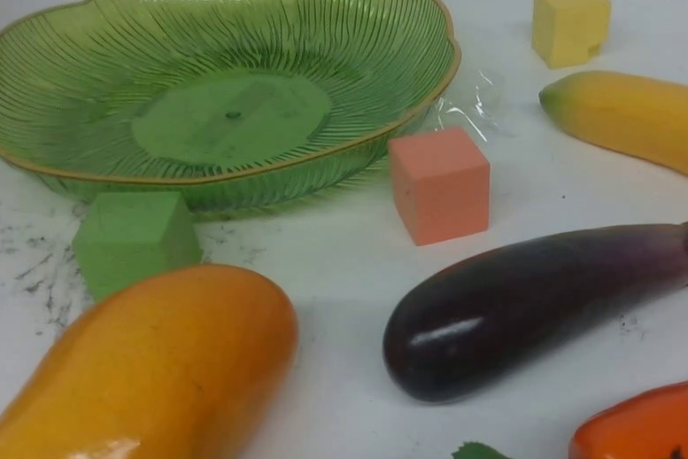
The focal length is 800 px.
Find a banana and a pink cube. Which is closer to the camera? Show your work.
Banana: pixel (676, 125), depth: about 37.0 cm
Pink cube: pixel (441, 167), depth: about 33.4 cm
Depths: 33.4 < 37.0
Closer: pink cube
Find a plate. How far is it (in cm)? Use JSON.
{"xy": [224, 96], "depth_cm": 46.0}
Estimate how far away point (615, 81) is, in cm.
39.8
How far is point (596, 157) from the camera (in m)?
0.404
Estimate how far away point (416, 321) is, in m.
0.268
